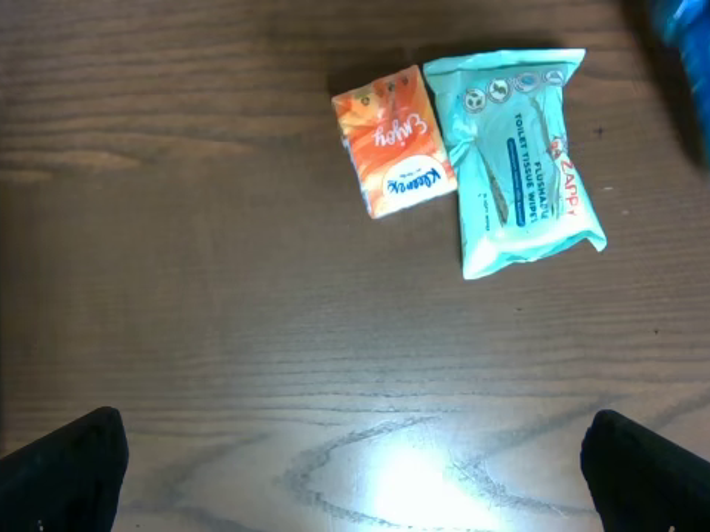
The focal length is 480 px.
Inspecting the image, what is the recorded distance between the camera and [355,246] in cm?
30.5

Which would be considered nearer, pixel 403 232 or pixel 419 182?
pixel 419 182

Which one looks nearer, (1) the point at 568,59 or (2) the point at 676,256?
(1) the point at 568,59

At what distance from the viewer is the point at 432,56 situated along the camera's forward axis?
11.80 inches

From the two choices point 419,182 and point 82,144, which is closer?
point 419,182

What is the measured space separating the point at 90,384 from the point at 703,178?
0.41m

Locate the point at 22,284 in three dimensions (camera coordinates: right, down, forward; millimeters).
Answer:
(-222, 12, 317)

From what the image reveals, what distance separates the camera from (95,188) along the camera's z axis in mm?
313

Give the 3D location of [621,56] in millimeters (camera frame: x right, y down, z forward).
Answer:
(164, -128, 294)

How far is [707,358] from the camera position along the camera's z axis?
294 mm

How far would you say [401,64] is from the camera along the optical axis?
0.30 metres

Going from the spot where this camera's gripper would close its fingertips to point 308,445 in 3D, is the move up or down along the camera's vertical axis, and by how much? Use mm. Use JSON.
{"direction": "down", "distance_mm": 82}

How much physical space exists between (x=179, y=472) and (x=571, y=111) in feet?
1.12

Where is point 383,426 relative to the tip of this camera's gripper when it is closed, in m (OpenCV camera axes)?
(0.020, 0.068, 0.211)

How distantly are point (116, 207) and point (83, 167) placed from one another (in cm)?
3.5

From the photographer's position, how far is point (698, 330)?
0.29m

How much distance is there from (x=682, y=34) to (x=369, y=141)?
17.0 cm

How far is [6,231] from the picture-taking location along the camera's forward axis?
317 millimetres

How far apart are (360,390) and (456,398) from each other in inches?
2.40

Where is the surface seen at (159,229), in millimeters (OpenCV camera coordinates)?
(-128, -24, 311)

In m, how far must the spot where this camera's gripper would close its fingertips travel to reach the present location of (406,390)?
0.22

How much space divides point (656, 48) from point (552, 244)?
0.477 ft

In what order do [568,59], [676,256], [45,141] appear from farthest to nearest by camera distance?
[45,141] → [676,256] → [568,59]

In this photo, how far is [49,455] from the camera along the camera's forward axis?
0.254 ft

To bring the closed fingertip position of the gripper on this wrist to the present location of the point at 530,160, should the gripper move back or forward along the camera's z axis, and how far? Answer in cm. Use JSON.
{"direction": "forward", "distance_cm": 16.0}

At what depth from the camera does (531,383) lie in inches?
11.83

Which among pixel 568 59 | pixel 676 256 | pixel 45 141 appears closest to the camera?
pixel 568 59
